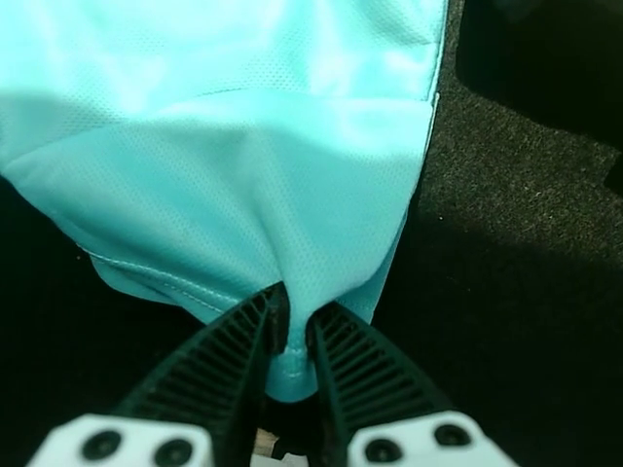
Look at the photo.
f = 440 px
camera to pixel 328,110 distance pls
5.8 inches
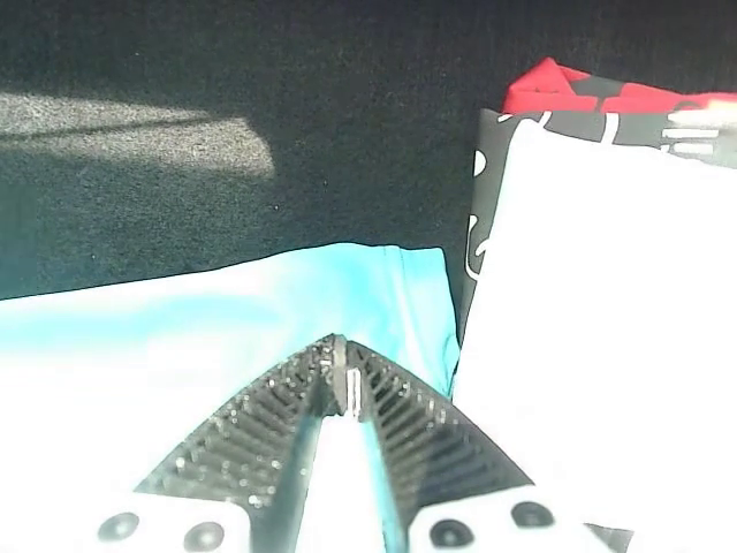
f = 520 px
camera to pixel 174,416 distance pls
9.4 inches
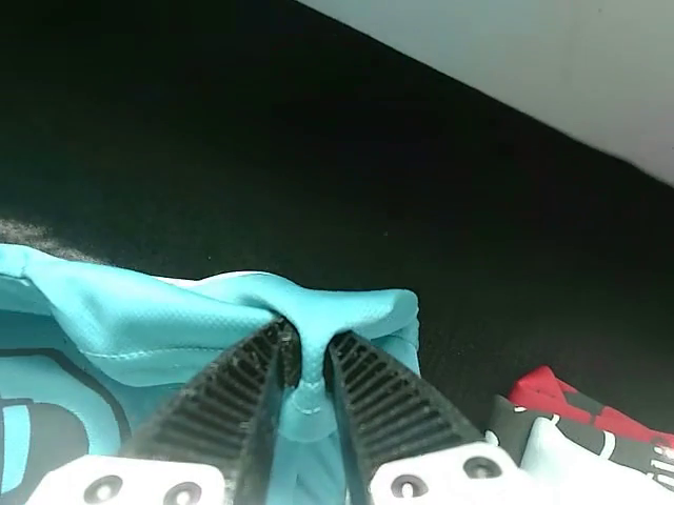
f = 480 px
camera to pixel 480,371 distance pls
9.7 inches
